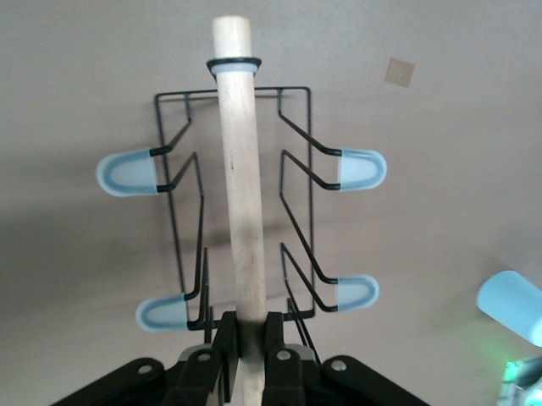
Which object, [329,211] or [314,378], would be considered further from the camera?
[329,211]

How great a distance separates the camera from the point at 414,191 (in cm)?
39.5

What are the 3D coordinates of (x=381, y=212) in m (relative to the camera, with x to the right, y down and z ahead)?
(0.130, 0.007, 0.396)

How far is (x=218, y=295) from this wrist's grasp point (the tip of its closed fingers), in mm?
236

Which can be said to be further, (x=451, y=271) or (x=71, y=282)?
(x=451, y=271)

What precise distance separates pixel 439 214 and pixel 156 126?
1.144 feet

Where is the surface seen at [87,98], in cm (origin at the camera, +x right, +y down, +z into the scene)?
(-16.7, -9.7, 29.2)

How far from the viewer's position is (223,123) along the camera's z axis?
0.392 feet

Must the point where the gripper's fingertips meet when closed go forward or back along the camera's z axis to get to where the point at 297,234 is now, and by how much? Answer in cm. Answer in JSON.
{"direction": "forward", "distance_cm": 21.5}

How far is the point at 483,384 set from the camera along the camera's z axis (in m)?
0.558

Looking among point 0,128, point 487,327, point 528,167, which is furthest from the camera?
point 487,327

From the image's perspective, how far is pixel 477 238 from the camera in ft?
1.452

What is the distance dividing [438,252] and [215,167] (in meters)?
0.314

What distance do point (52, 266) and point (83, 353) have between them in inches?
4.72

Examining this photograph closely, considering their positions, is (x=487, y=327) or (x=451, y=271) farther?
(x=487, y=327)

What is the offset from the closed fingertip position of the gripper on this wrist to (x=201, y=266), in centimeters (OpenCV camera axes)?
(-7.1, 0.5, 20.8)

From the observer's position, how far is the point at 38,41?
0.887 feet

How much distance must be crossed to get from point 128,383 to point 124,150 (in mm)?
257

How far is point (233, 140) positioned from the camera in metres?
0.119

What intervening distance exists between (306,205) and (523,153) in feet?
0.941

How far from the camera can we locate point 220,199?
1.146ft

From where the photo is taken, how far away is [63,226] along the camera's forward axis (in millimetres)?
327

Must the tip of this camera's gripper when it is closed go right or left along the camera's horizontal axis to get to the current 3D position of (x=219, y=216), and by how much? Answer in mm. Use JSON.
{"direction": "left", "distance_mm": 48}

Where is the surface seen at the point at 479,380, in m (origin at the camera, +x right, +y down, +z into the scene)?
(0.351, 0.296, 0.554)

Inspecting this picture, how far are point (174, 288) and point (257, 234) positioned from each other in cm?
27.9

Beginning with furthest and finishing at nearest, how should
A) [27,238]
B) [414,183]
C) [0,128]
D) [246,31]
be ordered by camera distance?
[414,183] > [27,238] > [0,128] > [246,31]

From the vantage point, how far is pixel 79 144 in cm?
30.3
